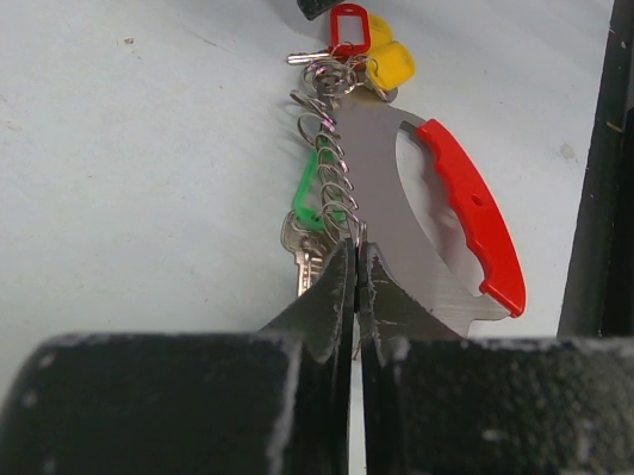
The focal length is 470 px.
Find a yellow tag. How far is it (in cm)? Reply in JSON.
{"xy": [391, 64], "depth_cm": 26.2}
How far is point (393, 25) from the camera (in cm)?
29.6
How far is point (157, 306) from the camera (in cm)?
16.8
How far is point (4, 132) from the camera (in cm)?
17.8
